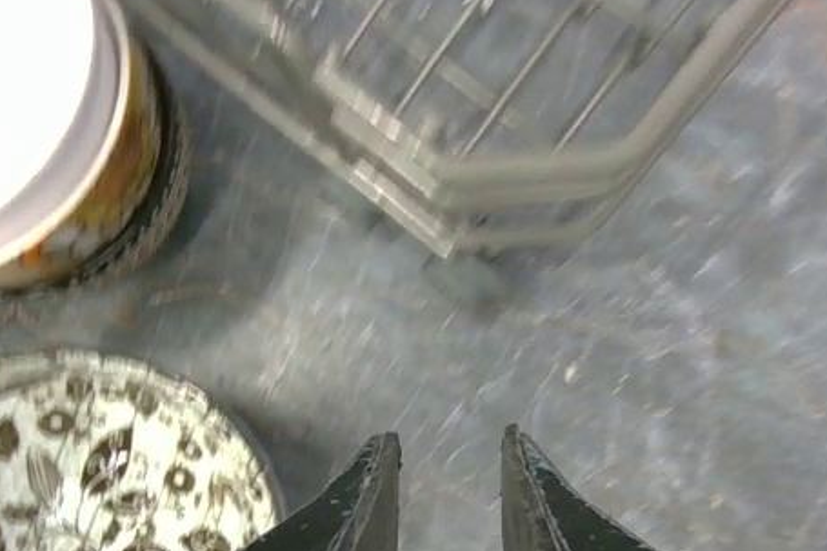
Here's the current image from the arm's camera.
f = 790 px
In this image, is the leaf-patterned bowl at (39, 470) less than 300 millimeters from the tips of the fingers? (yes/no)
Yes
